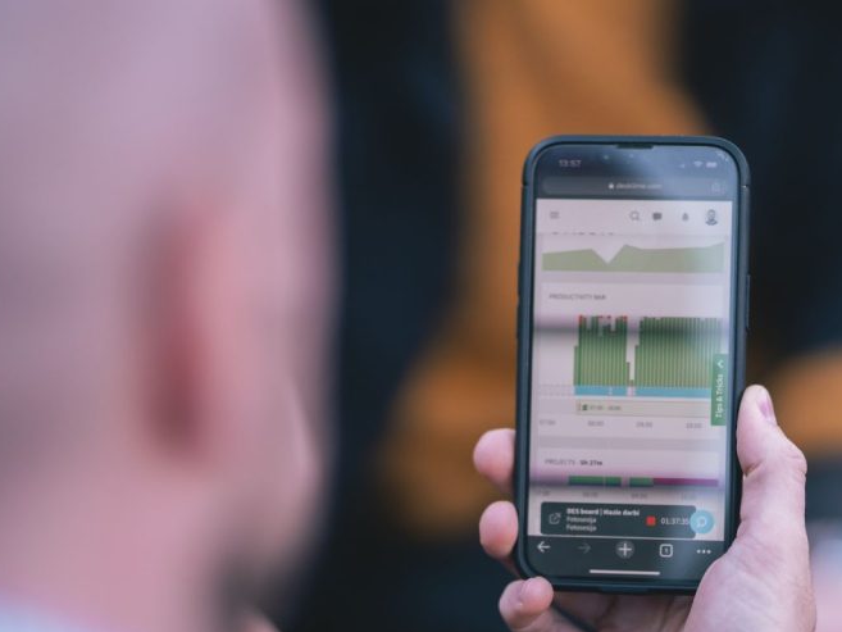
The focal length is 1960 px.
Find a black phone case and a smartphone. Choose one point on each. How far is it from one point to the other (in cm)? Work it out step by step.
Black phone case: pixel (528, 346), depth ≈ 64.5 cm
Smartphone: pixel (629, 358), depth ≈ 63.6 cm
Difference across the image ≈ 3.3 cm
Depth difference = 64.5 - 63.6 = 0.9 cm
Distance = √(difference across the image² + depth difference²) = √(3.3² + 0.9²) = 3.4 cm
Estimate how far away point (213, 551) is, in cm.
49.4
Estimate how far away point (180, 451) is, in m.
0.478
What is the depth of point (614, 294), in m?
0.640
